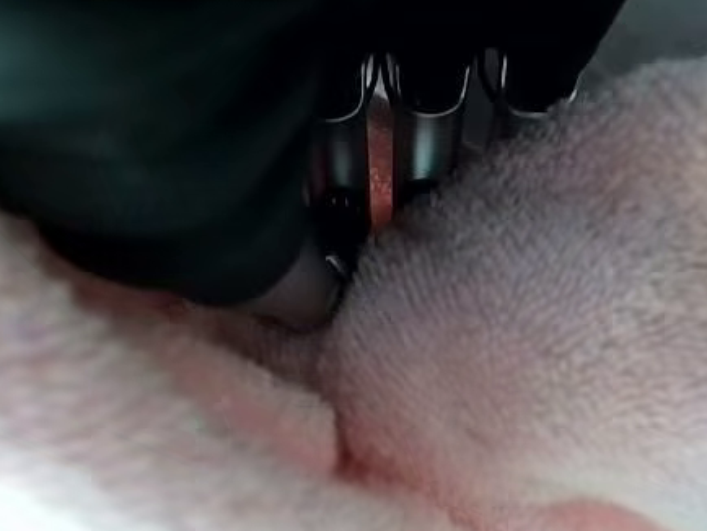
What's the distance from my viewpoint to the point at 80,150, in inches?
2.2 inches
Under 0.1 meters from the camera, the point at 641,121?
yes
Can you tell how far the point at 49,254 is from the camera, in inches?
2.6 inches
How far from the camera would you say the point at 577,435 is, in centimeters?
7.6 centimeters
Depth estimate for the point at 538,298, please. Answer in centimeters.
7.8 centimeters
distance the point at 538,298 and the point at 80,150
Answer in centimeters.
6.3 centimeters
